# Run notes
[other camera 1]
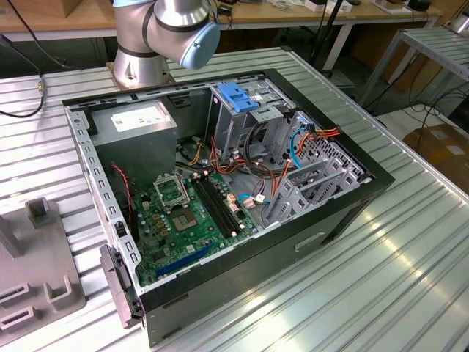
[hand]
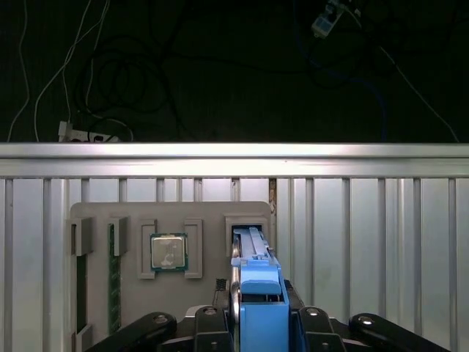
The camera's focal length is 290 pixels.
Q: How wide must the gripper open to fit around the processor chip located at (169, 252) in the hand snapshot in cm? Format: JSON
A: {"answer_cm": 3.6}
